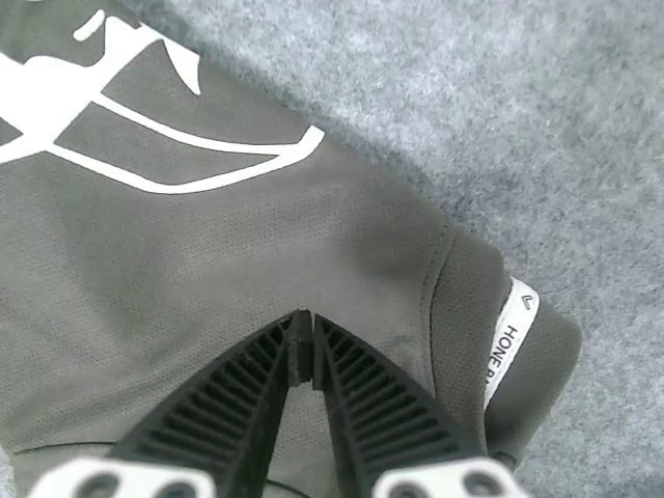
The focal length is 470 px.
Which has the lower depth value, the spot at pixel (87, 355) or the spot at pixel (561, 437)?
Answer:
The spot at pixel (87, 355).
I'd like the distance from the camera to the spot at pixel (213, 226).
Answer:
About 14cm.
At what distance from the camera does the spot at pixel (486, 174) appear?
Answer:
About 15cm.
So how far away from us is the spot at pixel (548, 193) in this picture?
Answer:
About 16cm.
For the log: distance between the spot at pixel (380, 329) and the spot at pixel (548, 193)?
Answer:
About 7cm.
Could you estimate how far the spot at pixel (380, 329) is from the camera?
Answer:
About 15cm.
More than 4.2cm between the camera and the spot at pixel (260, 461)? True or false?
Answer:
True.
